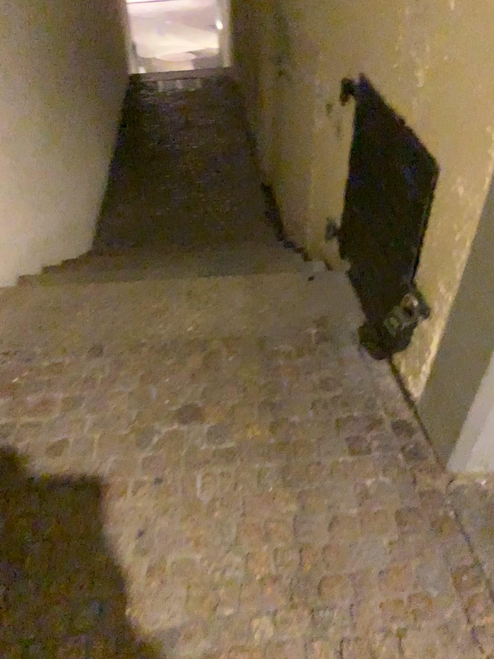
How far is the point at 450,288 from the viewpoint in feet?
3.85

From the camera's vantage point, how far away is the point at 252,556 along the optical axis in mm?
1220

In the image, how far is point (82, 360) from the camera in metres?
1.70

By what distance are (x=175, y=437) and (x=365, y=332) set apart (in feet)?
2.27

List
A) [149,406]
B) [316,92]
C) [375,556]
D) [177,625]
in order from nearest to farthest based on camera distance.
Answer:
[177,625], [375,556], [149,406], [316,92]

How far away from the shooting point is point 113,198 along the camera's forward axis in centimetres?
435

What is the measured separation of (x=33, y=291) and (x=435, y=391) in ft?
4.73

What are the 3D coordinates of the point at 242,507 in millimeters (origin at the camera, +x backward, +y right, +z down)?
(-1310, -10, 446)

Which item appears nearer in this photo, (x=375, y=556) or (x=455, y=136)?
(x=455, y=136)

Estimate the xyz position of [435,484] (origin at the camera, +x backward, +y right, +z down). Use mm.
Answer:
(-1329, 463, 396)

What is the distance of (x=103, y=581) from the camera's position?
46.8 inches

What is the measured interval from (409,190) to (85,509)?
1155 mm

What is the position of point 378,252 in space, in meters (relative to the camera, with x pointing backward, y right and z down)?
(-1.72, 0.42, -0.22)

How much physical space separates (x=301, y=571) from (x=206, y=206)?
334cm

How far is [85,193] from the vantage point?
360 centimetres

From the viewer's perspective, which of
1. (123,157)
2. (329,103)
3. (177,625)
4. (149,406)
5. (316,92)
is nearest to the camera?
(177,625)

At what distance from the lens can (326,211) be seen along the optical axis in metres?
2.36

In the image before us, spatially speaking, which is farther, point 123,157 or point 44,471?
point 123,157

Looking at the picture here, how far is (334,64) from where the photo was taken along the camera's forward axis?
6.75 feet

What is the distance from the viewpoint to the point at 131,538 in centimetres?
126

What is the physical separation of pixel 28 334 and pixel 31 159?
1.12m

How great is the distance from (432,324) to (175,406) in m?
0.73

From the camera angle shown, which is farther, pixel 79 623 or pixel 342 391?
pixel 342 391
